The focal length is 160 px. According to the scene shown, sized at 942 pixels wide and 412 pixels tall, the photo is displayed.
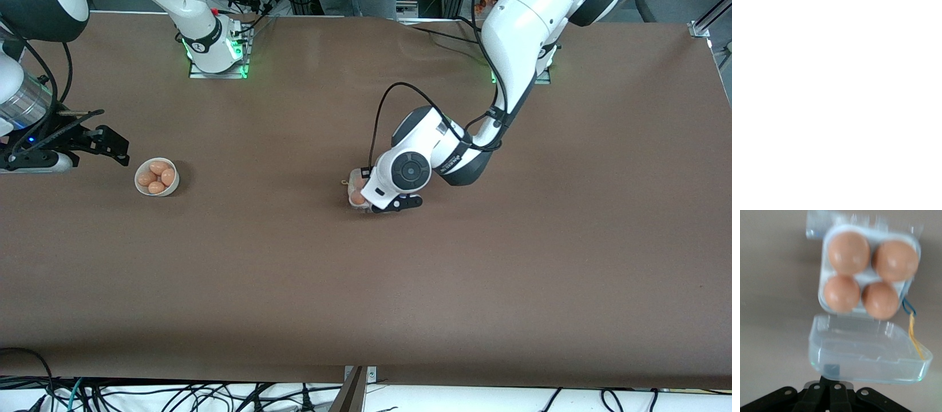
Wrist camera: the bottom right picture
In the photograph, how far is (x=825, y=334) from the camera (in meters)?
0.226

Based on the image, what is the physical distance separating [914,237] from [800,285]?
15.7cm

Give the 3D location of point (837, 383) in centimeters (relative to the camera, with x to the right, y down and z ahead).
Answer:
(-0.2, 5.5, 12.3)

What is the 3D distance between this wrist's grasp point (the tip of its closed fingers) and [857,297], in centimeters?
8.5

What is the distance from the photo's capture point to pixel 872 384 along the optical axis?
0.354m

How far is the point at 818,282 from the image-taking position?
0.223 meters

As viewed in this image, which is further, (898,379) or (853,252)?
(898,379)

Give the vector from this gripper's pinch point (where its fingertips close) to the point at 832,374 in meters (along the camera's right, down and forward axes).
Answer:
(0.003, -0.009, -0.024)

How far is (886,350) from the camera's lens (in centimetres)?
22.5

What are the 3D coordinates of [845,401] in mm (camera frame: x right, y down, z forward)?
(3, 54, 96)

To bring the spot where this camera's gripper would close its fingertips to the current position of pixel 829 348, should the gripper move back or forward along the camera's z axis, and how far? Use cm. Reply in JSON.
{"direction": "forward", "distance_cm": 3.9}

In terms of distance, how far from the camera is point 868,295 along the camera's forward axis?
182mm

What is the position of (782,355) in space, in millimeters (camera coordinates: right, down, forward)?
(-108, 82, 301)

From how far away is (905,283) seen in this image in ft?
0.643

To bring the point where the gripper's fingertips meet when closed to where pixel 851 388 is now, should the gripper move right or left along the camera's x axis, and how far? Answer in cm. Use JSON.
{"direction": "right", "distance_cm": 1.9}

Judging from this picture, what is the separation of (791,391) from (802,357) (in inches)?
8.03

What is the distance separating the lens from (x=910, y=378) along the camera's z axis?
0.598ft

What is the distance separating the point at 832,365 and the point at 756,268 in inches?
6.19

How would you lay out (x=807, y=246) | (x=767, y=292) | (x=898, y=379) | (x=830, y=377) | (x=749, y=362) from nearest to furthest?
1. (x=830, y=377)
2. (x=898, y=379)
3. (x=807, y=246)
4. (x=767, y=292)
5. (x=749, y=362)

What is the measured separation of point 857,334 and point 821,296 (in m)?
0.080

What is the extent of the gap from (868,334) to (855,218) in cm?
15.3

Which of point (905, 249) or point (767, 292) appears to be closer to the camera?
point (905, 249)

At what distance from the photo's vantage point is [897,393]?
15.02 inches

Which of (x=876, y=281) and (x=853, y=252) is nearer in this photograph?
(x=853, y=252)

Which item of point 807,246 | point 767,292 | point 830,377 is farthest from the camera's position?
point 767,292

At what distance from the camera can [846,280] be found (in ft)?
0.556

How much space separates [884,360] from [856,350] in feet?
0.126
